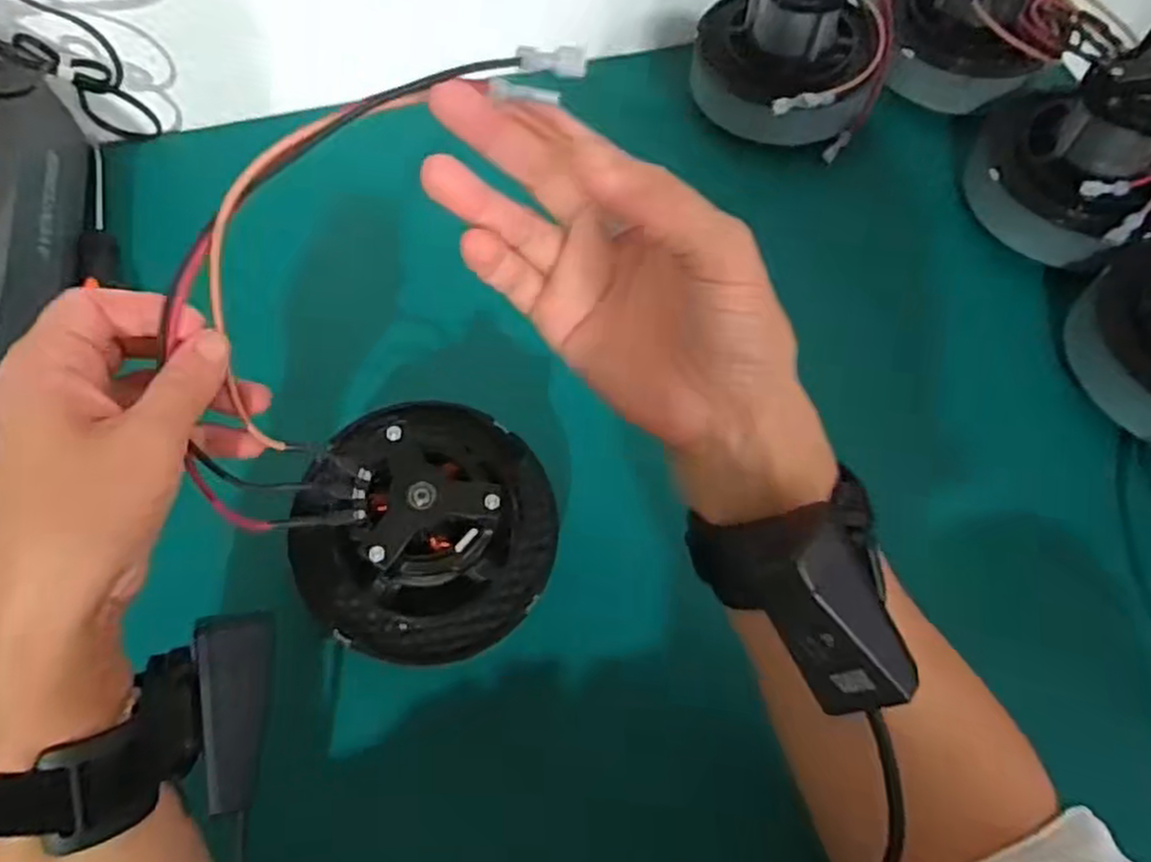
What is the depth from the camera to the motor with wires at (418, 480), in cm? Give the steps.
Edges: (446, 69), (411, 667)
Physical size parallel to the image plane ≈ 24.4 cm
Apparent size = √((446 − 411)² + (667 − 69)²) = 599 px
Focal length ≈ 750 px
Depth = focal length × physical size ÷ apparent size = 750 × 24.4 ÷ 599 = 30.6 cm
